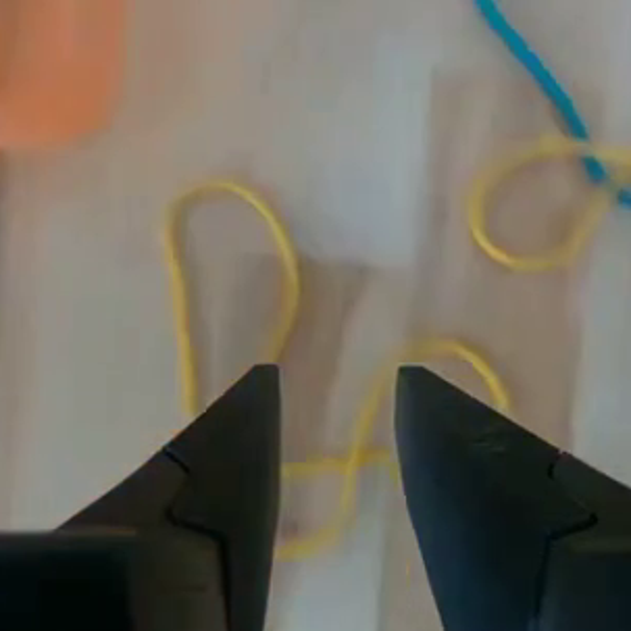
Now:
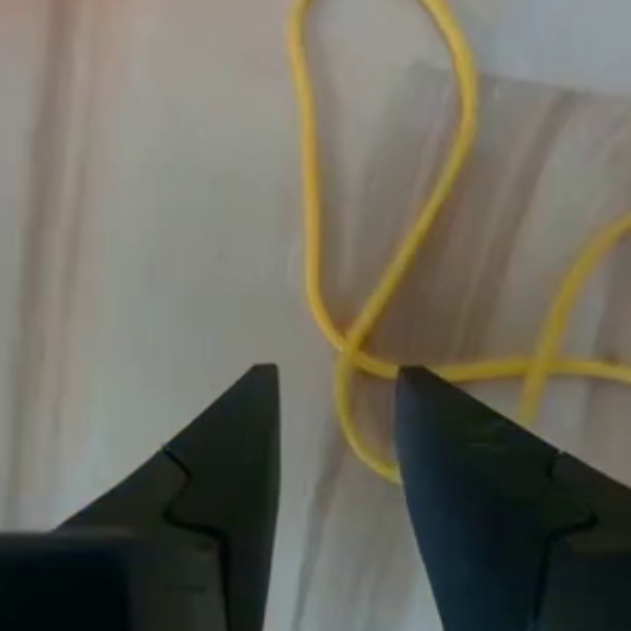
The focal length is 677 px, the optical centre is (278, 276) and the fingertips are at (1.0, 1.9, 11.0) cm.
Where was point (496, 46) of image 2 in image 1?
[310, 239]
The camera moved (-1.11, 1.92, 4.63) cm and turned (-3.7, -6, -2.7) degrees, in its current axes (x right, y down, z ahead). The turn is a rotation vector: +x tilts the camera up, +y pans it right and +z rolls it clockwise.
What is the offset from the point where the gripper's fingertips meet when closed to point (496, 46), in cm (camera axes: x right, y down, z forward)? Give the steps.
Same point in image 1: (310, 239)
Lens distortion: small
Without the rotation = (310, 239) rotated by (3.7, 6, 2.7) degrees = (385, 198)
Parallax in y = 198 - 46 = 152 px
Pixels from centre = 198 - 276 = -78 px
Depth = (focal length × move down - pixels from centre × move ahead) / parallax = (677 × 1.92 - (-78) × 4.63) / 152 = (1299.84 - (-361.14)) / 152 = 1660.98 / 152 = 10.9 cm
Right of the camera = (x - centre x) × depth / focal length = (496 - 278) × 10.9 / 677 = 3.5 cm
Down from the camera = (y - centre y) × depth / focal length = (46 - 276) × 10.9 / 677 = -3.7 cm
From the fingertips = (right, down, depth) - fingertips = (3.5, -3.7, 10.9) - (1.0, 1.9, 11.0) = (2.5, -5.6, -0.1) cm
If I closed now, would that point be between the fingertips? no
